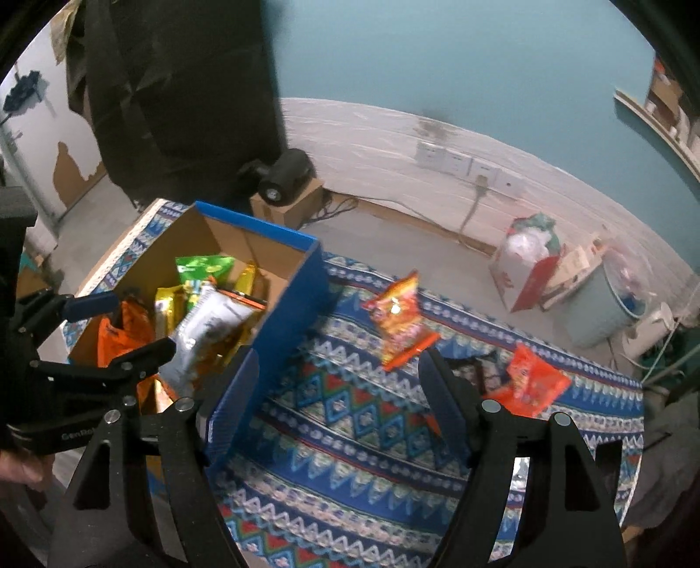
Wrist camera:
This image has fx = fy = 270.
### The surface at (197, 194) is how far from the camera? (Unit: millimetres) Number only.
707

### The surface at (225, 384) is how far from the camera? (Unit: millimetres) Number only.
82

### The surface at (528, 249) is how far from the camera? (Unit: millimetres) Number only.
569

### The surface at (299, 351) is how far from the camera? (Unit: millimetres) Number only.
322

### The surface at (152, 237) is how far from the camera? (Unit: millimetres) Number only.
471

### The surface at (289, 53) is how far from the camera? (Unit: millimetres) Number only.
617

